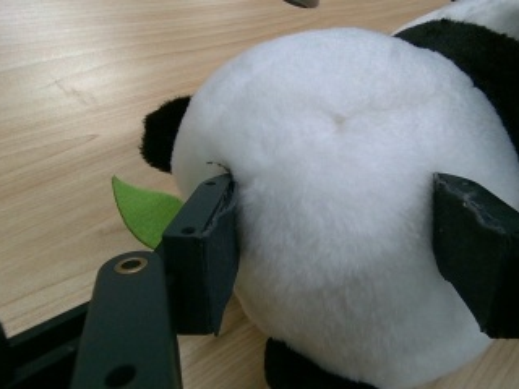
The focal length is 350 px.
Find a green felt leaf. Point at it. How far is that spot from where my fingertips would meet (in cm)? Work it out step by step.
Where the fingertips would meet: at (331, 200), depth ≈ 11.2 cm
Green felt leaf: at (148, 206), depth ≈ 17.5 cm
Ahead = object depth - fingertip depth = 17.5 - 11.2 = 6.3 cm
Right of the fingertips ≈ -8.5 cm
Down from the fingertips ≈ 0.4 cm
Straight-line distance = √(ahead² + right² + down²) = √(6.3² + (-8.5)² + 0.4²) = 10.6 cm
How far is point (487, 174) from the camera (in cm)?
10.0
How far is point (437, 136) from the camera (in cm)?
9.8
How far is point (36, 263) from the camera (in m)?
0.147
